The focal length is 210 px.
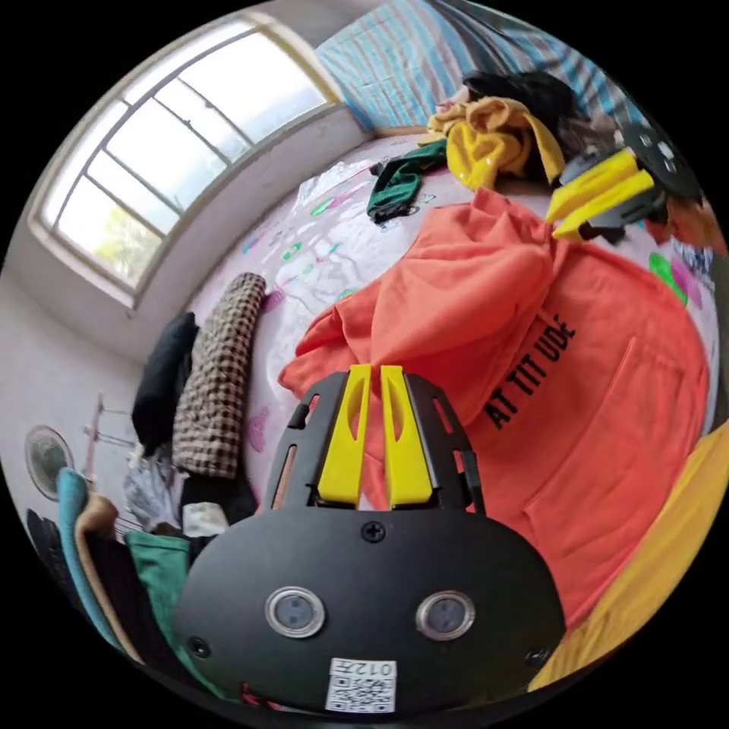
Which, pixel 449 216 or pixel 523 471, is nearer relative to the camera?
pixel 523 471

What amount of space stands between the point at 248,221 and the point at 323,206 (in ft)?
3.373

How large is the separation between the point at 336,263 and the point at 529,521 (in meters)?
0.606

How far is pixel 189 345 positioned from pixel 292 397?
2.349 feet

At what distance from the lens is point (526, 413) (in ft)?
0.658

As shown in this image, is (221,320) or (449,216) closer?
(449,216)

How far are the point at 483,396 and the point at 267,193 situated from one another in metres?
1.961

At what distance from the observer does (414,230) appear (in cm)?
41.9

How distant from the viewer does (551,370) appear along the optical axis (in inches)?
7.92

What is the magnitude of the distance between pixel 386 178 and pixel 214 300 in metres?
1.008

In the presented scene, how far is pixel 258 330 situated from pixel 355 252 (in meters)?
0.330

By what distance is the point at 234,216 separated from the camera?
120.2 cm

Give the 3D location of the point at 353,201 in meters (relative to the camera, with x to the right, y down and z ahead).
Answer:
(-0.047, -0.618, 0.638)

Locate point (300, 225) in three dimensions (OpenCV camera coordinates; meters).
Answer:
(-0.284, -0.626, 0.770)

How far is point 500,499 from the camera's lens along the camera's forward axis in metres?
0.177

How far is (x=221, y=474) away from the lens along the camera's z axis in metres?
0.308

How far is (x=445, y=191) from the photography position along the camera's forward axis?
0.437 metres

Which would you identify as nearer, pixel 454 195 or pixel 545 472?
pixel 545 472

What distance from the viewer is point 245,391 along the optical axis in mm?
457

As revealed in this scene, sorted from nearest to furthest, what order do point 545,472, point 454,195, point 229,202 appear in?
point 545,472 → point 454,195 → point 229,202

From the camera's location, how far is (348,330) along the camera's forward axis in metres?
0.292

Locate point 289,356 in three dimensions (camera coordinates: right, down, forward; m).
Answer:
(-0.159, -0.030, 0.425)

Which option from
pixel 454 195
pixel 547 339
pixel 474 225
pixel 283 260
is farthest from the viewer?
pixel 283 260
